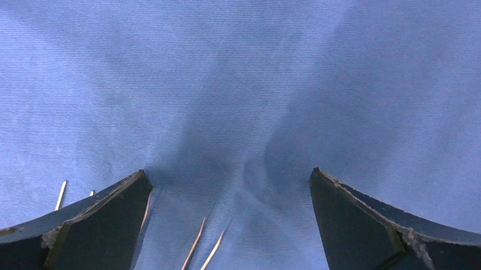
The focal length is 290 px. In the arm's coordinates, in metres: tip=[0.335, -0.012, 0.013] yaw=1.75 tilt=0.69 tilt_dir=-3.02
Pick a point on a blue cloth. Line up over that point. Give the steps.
Blue cloth: pixel (225, 85)
Spot straight below the gripper: (228, 176)
Error right in the image ≈ -0.001 m
Error up in the image ≈ 0.046 m
Image right, in the arm's axes = (cos(yaw), sin(yaw)) = (cos(1.75), sin(1.75)) = (-0.178, 0.984)
Image up, in the arm's axes = (-sin(yaw), cos(yaw)) = (-0.984, -0.178)
Move = error right · image right + error up · image up = -0.001 · (-0.178, 0.984) + 0.046 · (-0.984, -0.178) = (-0.045, -0.009) m
Goal = tip + move = (0.335, -0.012) + (-0.045, -0.009) = (0.290, -0.021) m
Length of the move = √((-0.045)² + (-0.009)²) = 0.046 m
Lined up already (within 0.02 m)? 0.046 ≥ 0.02, so no
